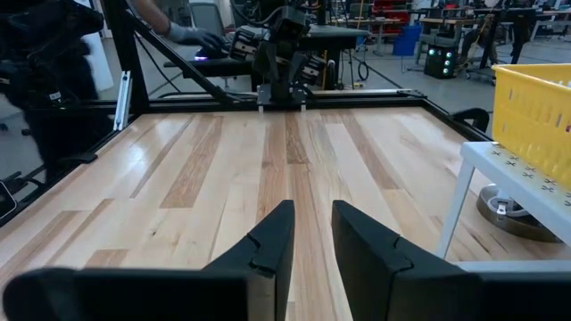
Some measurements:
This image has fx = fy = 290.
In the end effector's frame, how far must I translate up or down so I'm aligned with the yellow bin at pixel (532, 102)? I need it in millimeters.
up: 26 mm
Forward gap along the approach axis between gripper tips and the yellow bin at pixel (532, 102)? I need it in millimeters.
about 95 mm
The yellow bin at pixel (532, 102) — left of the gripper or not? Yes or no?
no
